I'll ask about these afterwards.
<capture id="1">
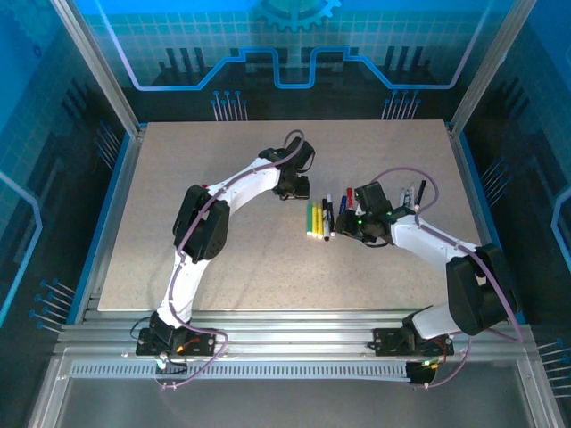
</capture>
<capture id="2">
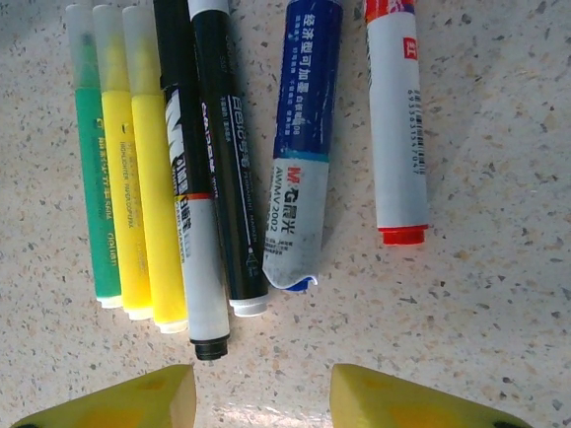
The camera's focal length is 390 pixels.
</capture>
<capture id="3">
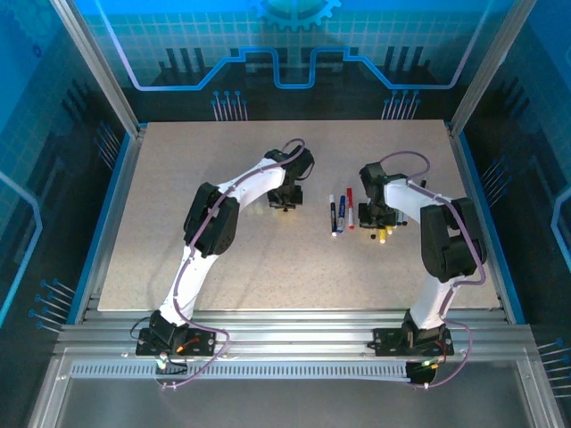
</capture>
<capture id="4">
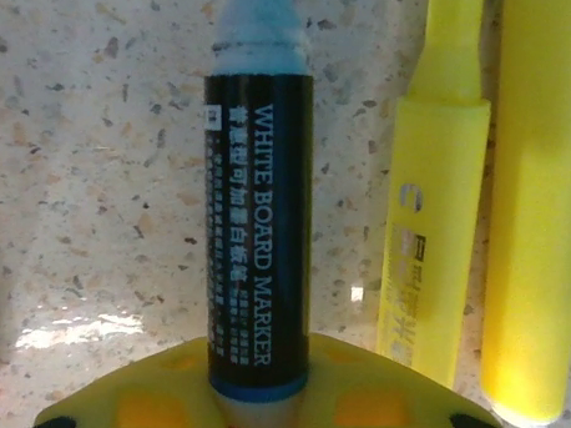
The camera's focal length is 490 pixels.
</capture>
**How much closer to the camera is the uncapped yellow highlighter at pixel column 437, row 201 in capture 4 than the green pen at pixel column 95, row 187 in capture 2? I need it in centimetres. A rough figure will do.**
9 cm

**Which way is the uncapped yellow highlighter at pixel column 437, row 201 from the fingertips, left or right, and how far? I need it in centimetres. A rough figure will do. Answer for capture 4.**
3 cm right

